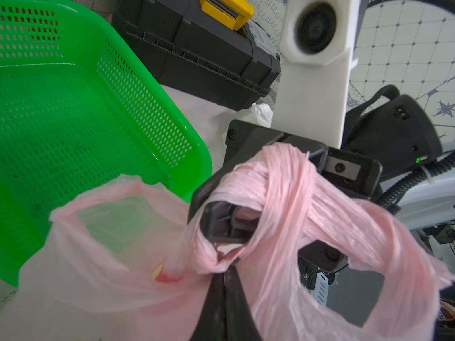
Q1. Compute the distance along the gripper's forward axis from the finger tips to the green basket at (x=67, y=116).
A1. 25.9 cm

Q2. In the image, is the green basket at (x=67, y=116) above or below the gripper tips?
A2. above

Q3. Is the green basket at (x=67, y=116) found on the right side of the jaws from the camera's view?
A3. no

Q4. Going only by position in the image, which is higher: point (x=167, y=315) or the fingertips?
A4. the fingertips

